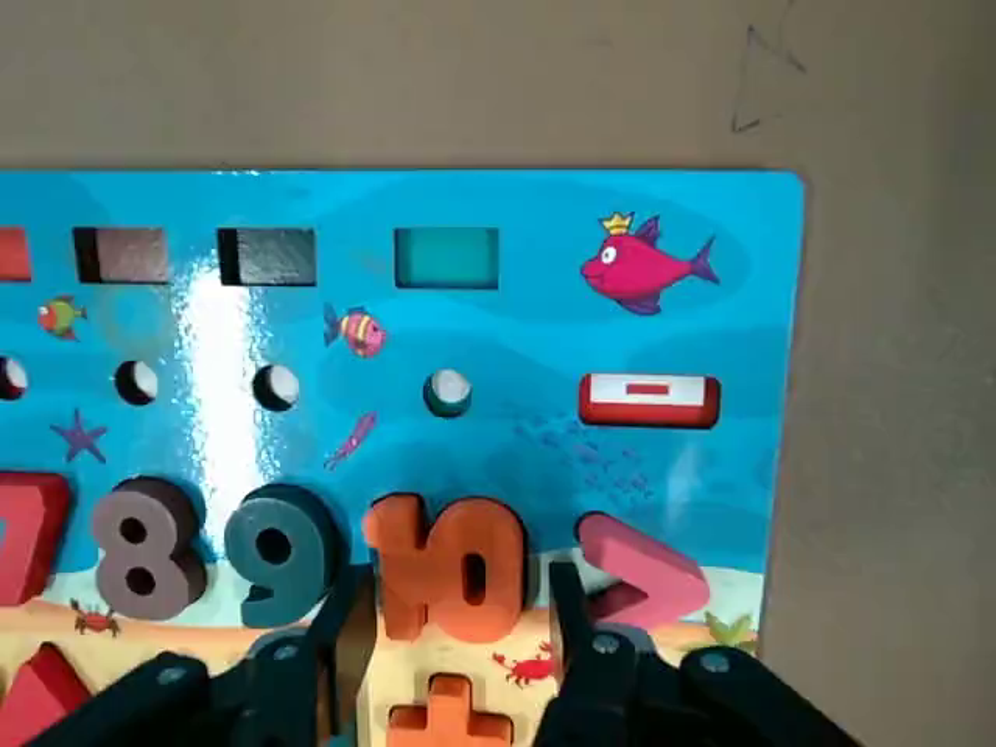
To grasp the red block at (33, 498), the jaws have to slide left.
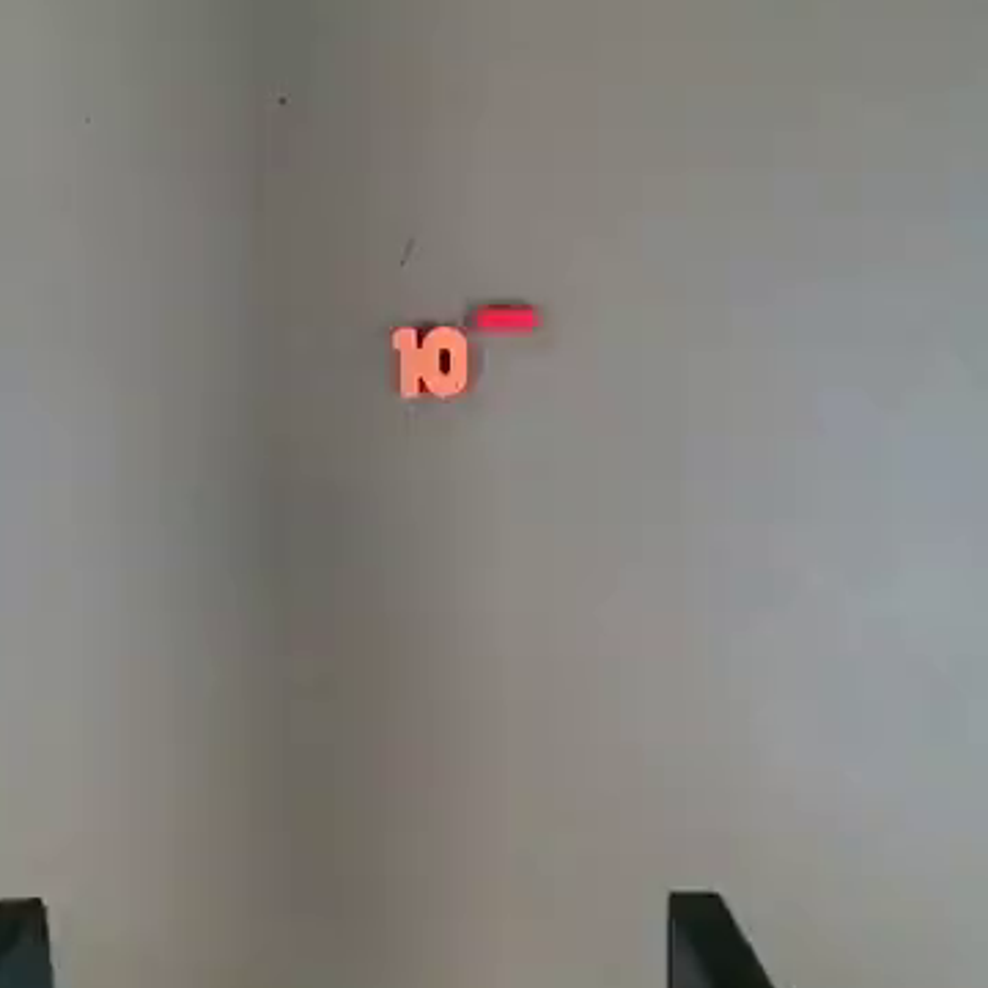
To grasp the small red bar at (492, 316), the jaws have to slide right.
